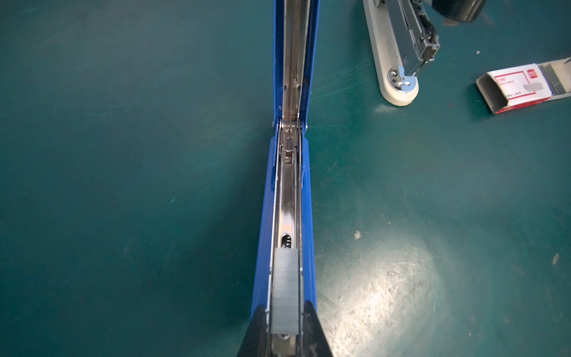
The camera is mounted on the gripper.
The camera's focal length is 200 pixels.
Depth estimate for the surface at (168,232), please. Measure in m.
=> 0.148m
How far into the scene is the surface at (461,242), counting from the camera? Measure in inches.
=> 6.9in
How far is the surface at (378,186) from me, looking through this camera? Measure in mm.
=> 176mm
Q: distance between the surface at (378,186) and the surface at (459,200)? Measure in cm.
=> 8.0cm
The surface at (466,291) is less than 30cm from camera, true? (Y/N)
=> Y
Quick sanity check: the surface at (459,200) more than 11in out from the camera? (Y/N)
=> N
